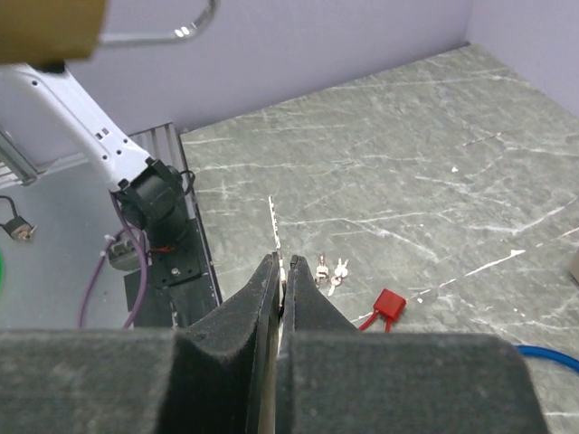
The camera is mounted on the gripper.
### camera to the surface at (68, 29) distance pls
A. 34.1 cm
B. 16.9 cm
B

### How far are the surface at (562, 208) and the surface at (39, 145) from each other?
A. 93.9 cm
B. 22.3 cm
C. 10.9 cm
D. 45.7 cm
A

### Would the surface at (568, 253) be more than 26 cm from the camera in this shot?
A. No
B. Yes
B

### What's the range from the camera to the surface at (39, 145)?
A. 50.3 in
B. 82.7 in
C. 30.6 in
C

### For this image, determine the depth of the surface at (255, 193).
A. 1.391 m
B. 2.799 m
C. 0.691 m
C

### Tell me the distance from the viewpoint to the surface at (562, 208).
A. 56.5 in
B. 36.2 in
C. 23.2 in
C

